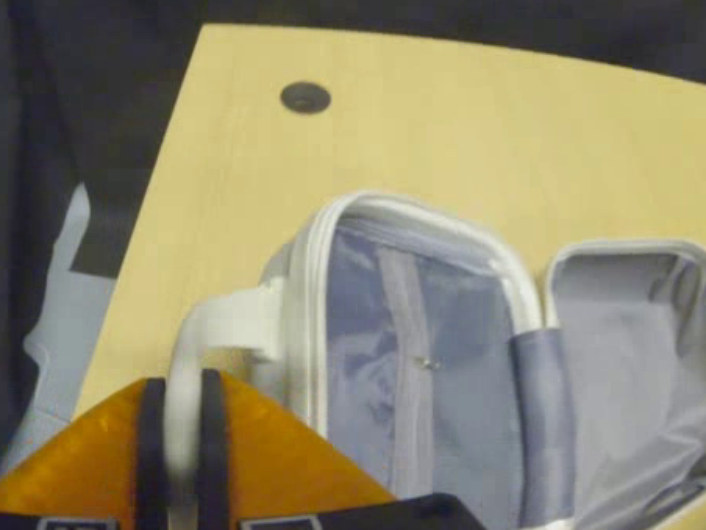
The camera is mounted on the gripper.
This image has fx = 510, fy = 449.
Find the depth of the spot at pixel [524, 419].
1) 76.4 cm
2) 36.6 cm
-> 2
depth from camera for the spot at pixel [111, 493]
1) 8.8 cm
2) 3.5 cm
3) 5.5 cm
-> 1
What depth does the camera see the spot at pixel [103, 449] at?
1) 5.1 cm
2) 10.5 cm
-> 2
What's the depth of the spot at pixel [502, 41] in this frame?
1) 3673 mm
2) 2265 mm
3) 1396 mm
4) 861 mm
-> 4
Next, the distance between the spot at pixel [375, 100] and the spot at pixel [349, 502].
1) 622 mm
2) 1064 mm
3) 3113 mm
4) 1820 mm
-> 1
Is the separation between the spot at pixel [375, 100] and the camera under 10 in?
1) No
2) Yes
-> 1
